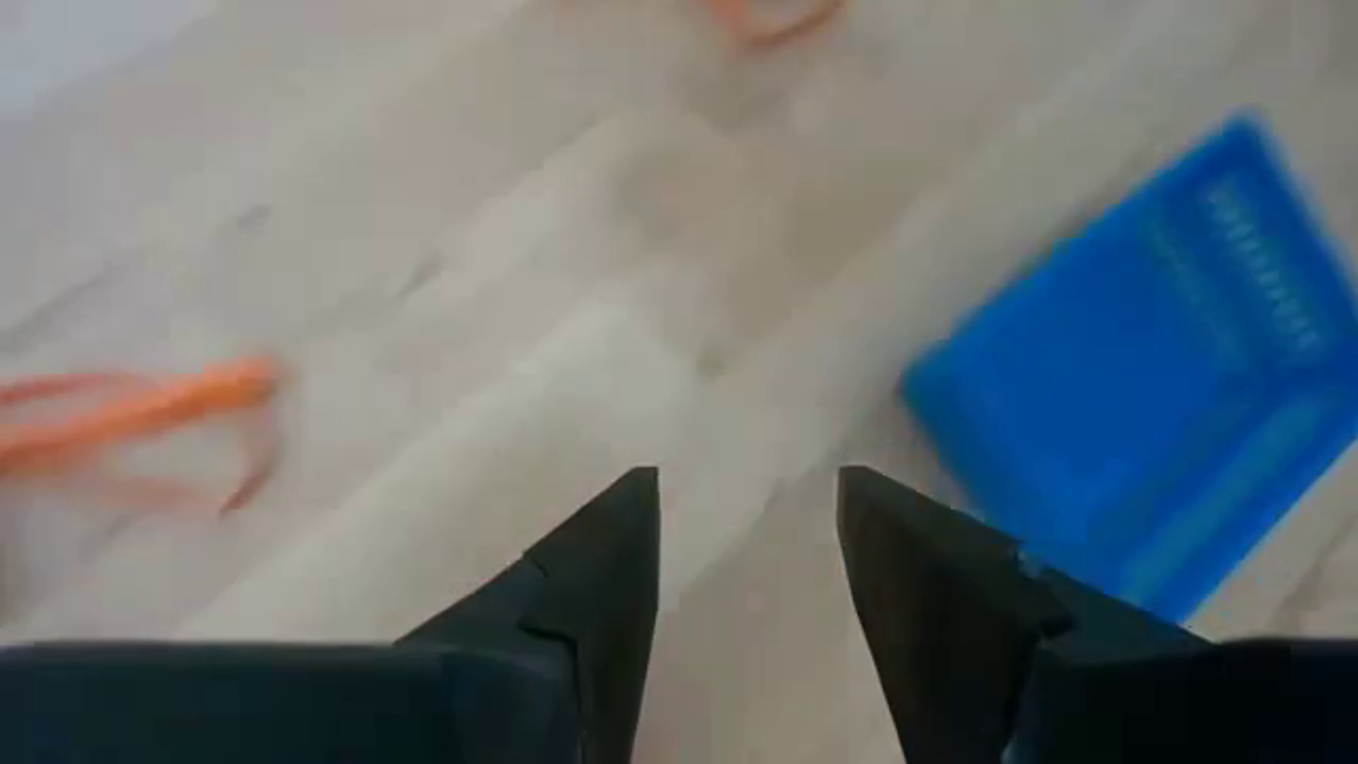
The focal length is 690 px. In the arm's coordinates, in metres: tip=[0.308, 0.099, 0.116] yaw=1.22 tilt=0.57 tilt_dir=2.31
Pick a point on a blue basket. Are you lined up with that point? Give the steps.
Blue basket: pixel (1134, 400)
Going straight down, the gripper lands at: (611, 500)
Error right in the picture ≈ 0.213 m
Error up in the picture ≈ 0.038 m
Picture right, in the arm's axes = (cos(yaw), sin(yaw)) = (cos(1.22), sin(1.22)) = (0.344, 0.939)
Picture up, in the arm's axes = (-sin(yaw), cos(yaw)) = (-0.939, 0.344)
Move = error right × picture right + error up × picture up = 0.213 × (0.344, 0.939) + 0.038 × (-0.939, 0.344) = (0.038, 0.213) m
Target = tip + move = (0.308, 0.099) + (0.038, 0.213) = (0.346, 0.312) m
Length of the move = √(0.038² + 0.213²) = 0.216 m
Lined up (within 0.02 m)? 0.216 ≥ 0.02, so no
